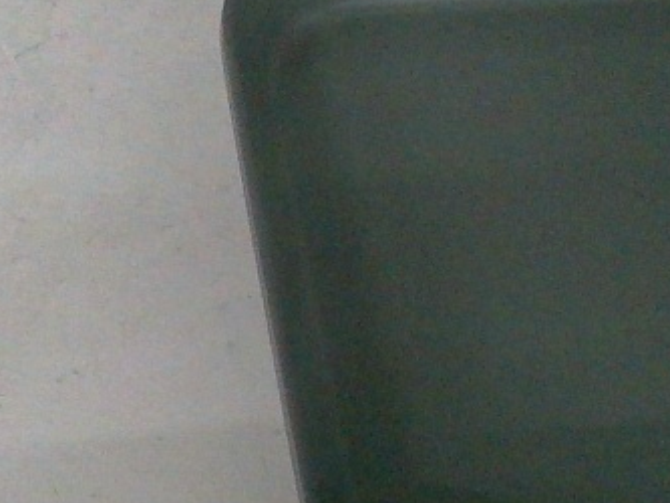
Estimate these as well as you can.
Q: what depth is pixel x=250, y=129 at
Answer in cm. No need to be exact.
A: around 14 cm
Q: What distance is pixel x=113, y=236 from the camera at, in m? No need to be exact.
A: around 0.13 m
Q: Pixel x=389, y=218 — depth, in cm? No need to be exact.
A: around 14 cm
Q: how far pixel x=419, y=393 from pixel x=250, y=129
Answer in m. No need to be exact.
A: around 0.05 m
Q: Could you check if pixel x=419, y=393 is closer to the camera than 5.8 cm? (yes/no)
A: no
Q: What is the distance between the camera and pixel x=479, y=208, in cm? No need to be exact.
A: around 14 cm
